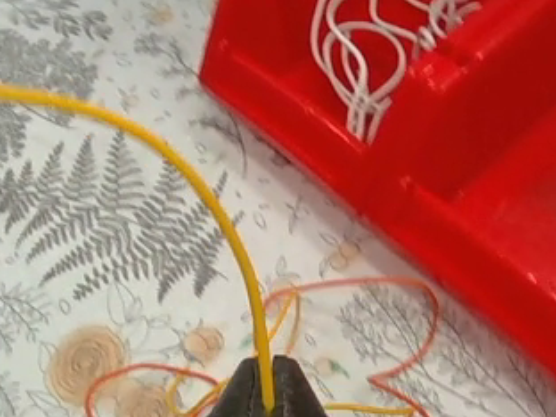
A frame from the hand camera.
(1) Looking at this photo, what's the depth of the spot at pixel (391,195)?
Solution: Approximately 28.9cm.
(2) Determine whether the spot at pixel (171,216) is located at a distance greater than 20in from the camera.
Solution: No
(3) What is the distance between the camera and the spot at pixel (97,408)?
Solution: I'd say 31.1cm.
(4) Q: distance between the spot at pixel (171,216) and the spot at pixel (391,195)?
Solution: Around 12.3cm.
